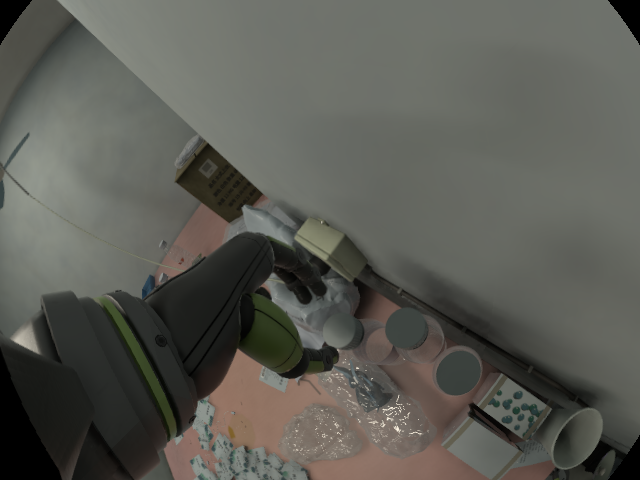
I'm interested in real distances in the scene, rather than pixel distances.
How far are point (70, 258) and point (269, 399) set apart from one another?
1.772 m

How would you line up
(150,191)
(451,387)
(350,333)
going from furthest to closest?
(150,191) > (350,333) > (451,387)

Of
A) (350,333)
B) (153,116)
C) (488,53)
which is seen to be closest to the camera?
(488,53)

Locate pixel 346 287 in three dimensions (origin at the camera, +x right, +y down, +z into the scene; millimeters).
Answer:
(45, 81, 379)

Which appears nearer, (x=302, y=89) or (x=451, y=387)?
(x=302, y=89)

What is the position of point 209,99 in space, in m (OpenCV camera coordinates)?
(-0.106, -0.135, 0.169)

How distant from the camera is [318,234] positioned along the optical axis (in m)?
0.328

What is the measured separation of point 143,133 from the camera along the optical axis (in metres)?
1.039

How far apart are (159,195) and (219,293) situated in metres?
1.631

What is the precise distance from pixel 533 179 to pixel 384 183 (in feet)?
0.270

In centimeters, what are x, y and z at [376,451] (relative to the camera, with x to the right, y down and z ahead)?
(9.9, 37.1, 26.3)

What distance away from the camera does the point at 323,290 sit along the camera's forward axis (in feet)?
0.648

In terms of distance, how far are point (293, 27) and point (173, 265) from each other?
1.464 m

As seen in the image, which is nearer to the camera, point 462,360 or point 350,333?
point 462,360

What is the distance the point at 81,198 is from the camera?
880 mm

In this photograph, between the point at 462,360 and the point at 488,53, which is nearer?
the point at 488,53

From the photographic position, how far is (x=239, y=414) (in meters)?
0.439

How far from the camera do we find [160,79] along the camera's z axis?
191mm

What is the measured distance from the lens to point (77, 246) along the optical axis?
3.062 feet

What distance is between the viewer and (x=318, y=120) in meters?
0.107

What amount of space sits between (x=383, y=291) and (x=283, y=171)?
1.612 feet

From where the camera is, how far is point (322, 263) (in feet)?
1.109

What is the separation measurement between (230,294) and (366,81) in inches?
3.77
